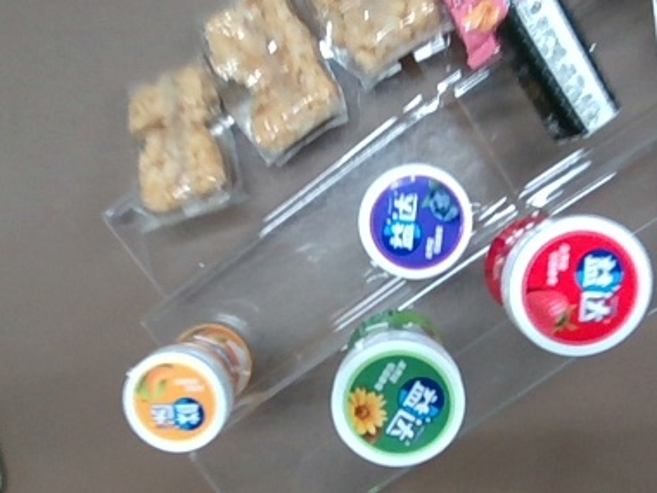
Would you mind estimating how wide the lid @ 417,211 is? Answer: 2.1 inches.
